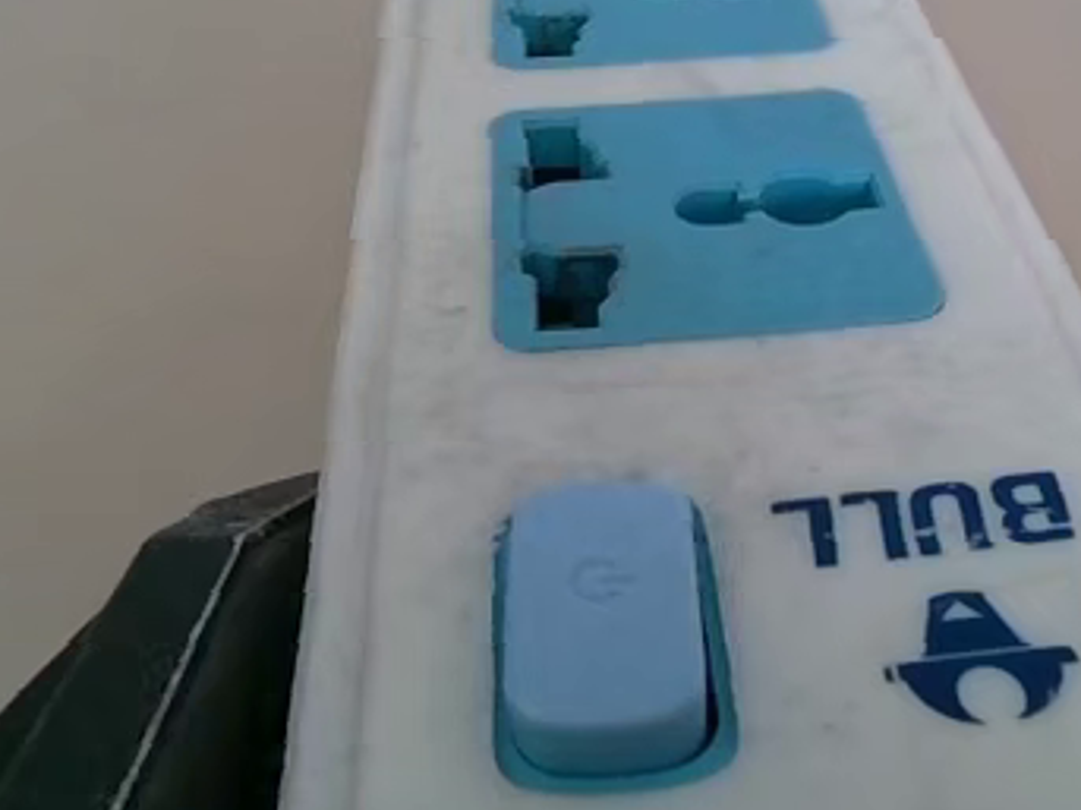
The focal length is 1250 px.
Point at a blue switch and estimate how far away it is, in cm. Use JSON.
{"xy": [612, 657], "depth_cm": 6.2}
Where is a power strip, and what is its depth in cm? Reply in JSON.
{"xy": [792, 672], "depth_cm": 6.5}
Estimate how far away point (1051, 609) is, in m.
0.067
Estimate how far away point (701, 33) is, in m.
0.114
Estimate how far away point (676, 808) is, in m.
0.060
